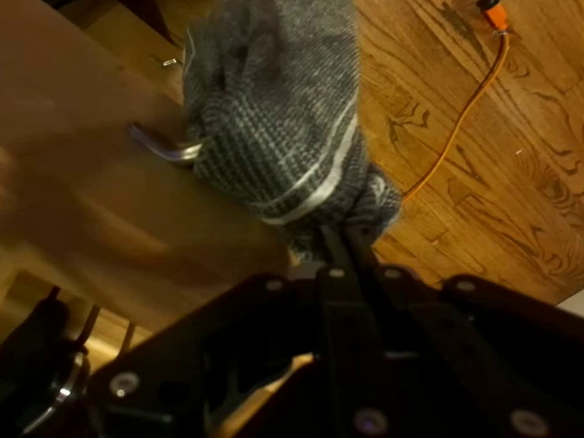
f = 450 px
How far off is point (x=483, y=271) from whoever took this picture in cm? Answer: 135.5 cm
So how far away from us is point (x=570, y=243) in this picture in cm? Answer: 133.1 cm
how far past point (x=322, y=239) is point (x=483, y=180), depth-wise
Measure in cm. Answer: 102.3 cm
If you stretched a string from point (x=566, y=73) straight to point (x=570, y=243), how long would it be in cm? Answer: 52.2 cm
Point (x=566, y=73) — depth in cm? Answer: 104.2 cm
